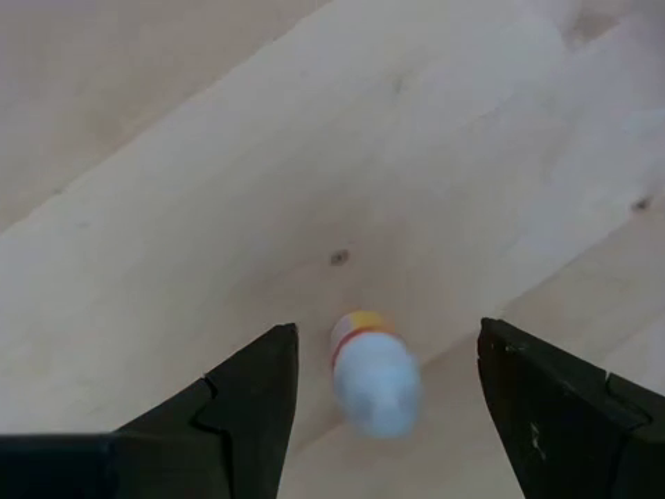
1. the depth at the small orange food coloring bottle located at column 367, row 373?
Estimated at 3.5 in.
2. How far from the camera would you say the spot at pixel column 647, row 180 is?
4.7 in from the camera.
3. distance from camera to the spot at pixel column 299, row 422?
Looks like 4.8 in.
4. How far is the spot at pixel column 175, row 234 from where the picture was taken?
About 4.6 in.
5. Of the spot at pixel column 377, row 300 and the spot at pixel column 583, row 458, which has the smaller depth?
Closer: the spot at pixel column 583, row 458
